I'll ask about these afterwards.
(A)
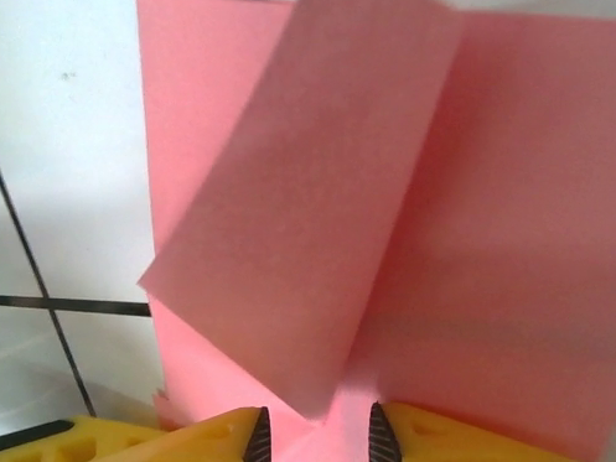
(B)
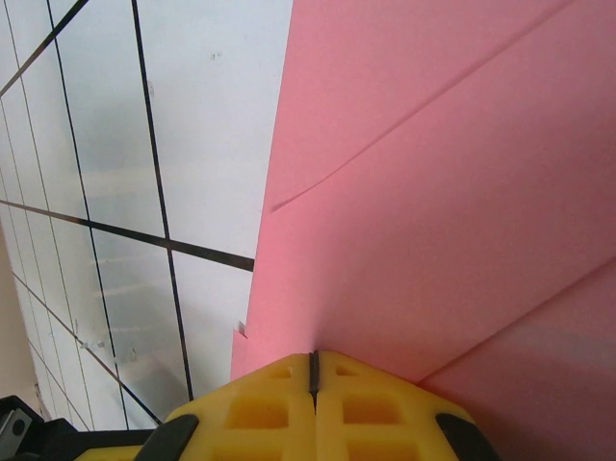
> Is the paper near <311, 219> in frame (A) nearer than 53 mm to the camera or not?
No
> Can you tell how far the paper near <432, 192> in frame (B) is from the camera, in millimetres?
66
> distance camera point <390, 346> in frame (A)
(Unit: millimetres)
88
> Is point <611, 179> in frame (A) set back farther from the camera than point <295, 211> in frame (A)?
No
